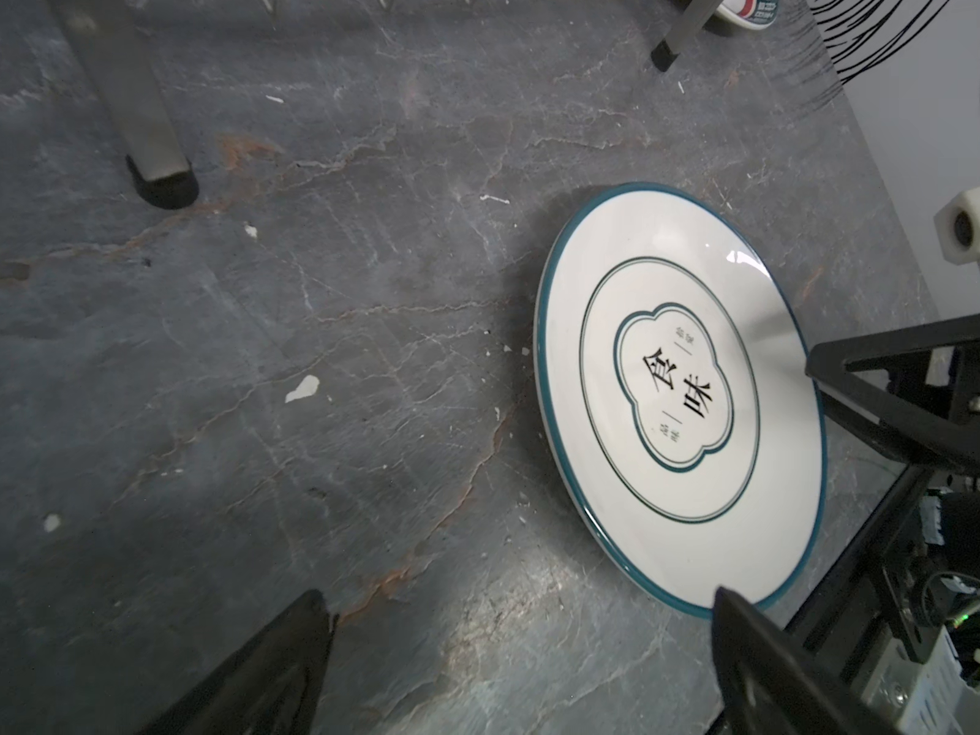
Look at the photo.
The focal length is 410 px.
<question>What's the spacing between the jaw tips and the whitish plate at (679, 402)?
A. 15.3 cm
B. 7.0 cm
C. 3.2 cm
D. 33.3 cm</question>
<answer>A. 15.3 cm</answer>
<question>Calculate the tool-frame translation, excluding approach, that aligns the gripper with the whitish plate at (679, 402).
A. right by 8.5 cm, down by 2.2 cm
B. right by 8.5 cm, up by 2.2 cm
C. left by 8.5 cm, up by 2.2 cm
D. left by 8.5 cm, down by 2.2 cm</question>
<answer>A. right by 8.5 cm, down by 2.2 cm</answer>
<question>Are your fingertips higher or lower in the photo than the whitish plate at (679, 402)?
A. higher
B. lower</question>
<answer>B. lower</answer>
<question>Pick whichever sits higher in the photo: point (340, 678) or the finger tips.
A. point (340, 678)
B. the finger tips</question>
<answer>B. the finger tips</answer>
